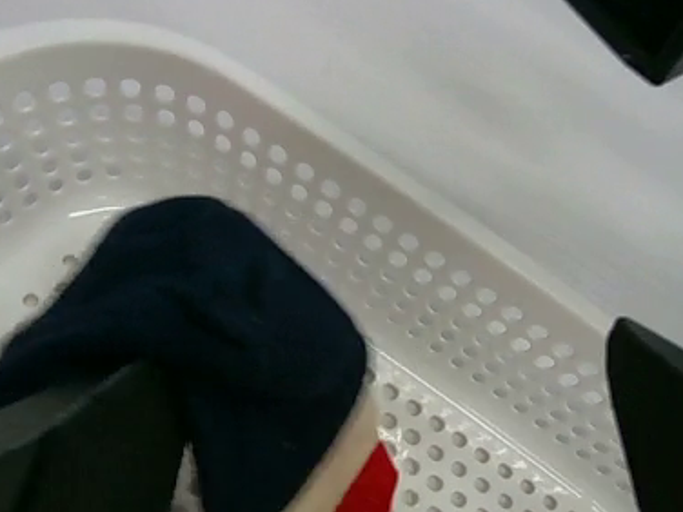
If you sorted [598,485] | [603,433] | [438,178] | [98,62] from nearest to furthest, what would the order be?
[98,62] → [603,433] → [598,485] → [438,178]

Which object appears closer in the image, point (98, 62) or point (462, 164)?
point (98, 62)

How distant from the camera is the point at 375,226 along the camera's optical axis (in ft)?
0.86

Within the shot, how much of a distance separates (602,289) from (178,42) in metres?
0.23

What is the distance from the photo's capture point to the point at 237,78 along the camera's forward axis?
0.821ft

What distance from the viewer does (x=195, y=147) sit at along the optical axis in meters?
0.28

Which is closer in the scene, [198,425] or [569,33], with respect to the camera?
[198,425]

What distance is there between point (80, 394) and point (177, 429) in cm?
3.6

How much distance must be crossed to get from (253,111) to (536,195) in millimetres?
171

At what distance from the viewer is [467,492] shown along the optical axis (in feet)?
0.95

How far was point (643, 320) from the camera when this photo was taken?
34.5 centimetres

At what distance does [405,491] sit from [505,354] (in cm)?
6.9

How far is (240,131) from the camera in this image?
26.6cm

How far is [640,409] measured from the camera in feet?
0.41

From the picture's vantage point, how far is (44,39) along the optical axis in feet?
0.79

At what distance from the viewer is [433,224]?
24.7cm

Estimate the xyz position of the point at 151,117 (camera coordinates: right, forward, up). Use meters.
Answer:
(-0.070, 0.274, 0.052)

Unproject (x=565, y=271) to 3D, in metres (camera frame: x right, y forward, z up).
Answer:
(0.112, 0.347, -0.008)

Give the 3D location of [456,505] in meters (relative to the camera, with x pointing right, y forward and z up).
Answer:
(0.047, 0.288, -0.102)

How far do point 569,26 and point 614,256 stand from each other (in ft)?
0.50

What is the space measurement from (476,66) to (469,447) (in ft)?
0.68

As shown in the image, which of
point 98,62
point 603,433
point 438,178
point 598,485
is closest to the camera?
point 98,62

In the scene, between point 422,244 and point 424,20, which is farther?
point 424,20
